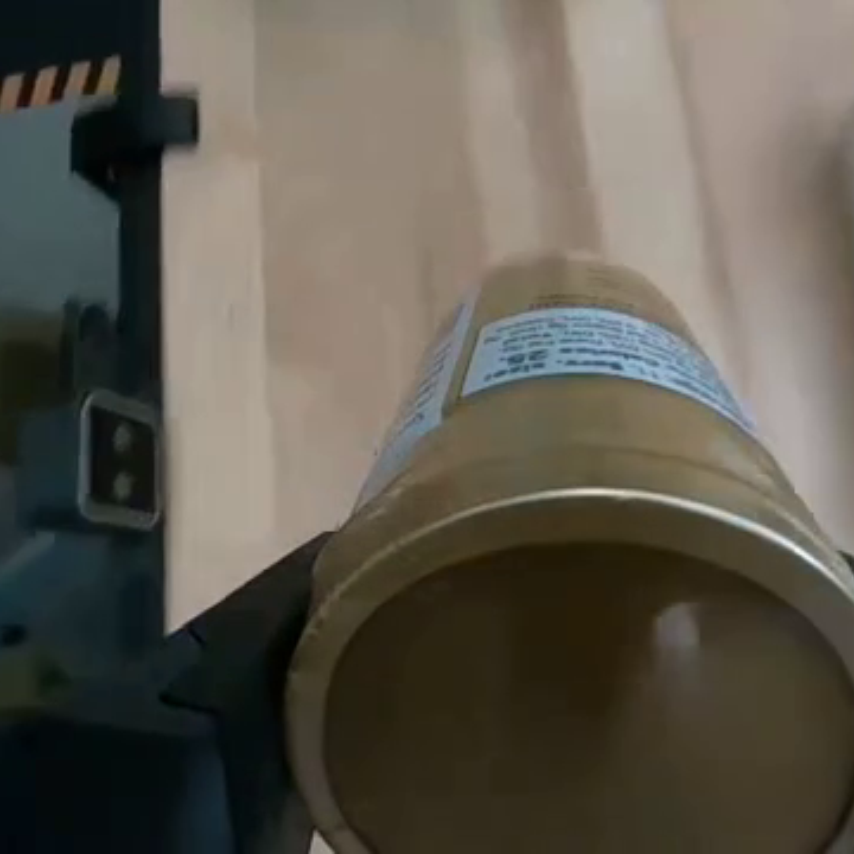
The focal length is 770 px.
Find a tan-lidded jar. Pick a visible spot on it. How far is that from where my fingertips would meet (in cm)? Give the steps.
Where the fingertips would meet: pixel (568, 565), depth: about 10.9 cm
Tan-lidded jar: pixel (594, 665), depth: about 7.2 cm
Forward = object depth - fingertip depth = 7.2 - 10.9 = -3.7 cm
Right of the fingertips: about -0.1 cm
Down from the fingertips: about 0.3 cm
Total distance = sqrt(forward^2 + right^2 + down^2) = sqrt((-3.7)^2 + (-0.1)^2 + 0.3^2) = 3.7 cm
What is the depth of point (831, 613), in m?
0.066
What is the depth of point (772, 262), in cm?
29.9
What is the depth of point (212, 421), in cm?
31.0
